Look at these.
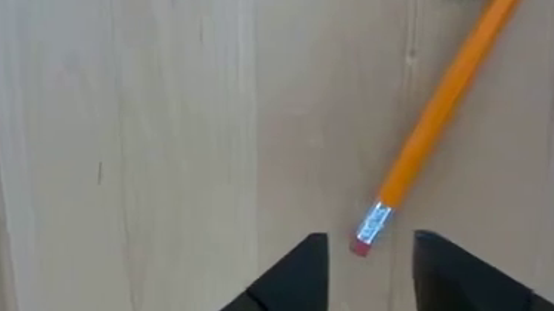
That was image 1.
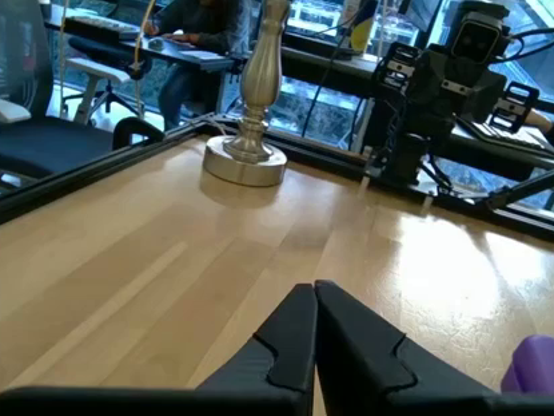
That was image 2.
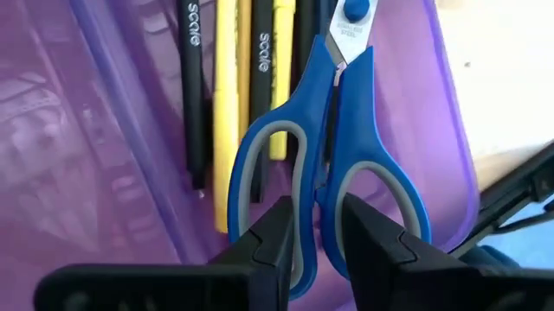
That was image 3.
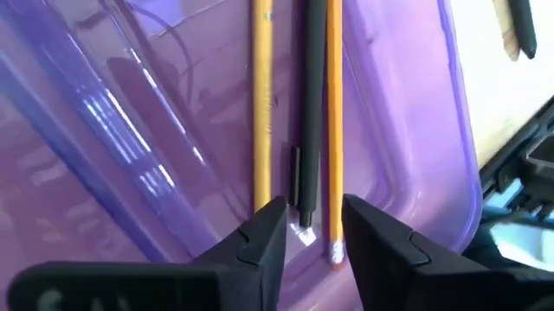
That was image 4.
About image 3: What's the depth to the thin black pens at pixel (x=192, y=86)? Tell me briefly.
131 mm, roughly.

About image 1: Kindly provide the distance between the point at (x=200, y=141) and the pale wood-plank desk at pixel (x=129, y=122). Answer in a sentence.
The distance is about 25 mm.

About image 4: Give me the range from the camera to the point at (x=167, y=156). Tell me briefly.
Approximately 112 mm.

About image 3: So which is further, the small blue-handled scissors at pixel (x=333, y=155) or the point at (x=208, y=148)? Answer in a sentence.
The farther one is the point at (x=208, y=148).

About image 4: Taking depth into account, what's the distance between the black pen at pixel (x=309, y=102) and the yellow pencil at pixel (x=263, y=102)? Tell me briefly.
approx 23 mm

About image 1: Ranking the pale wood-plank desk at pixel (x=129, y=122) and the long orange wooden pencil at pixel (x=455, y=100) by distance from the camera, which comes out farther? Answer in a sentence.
That would be the pale wood-plank desk.

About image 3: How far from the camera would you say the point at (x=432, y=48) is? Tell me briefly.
About 187 mm.

